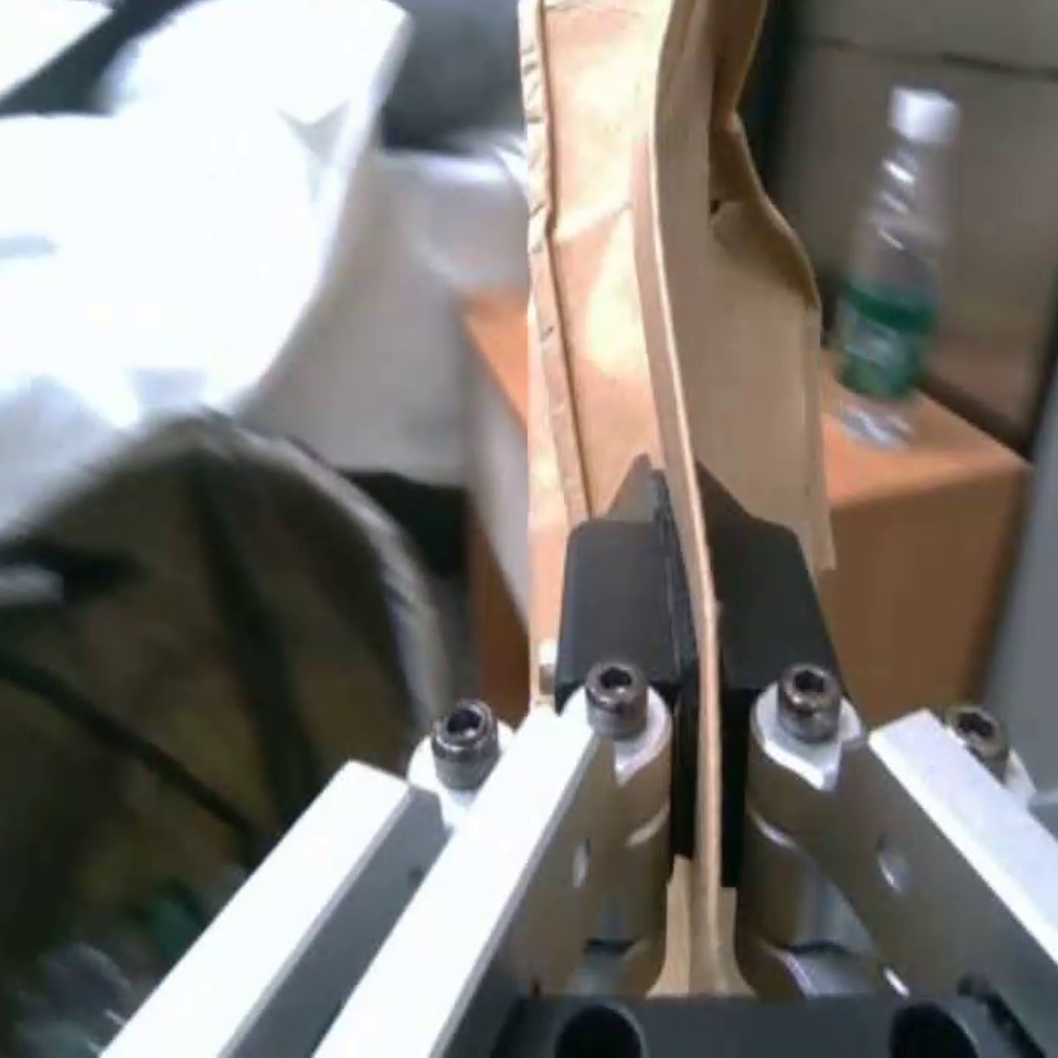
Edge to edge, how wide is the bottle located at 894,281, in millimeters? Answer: About 58 mm.
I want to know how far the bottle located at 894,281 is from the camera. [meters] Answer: About 0.507 m.
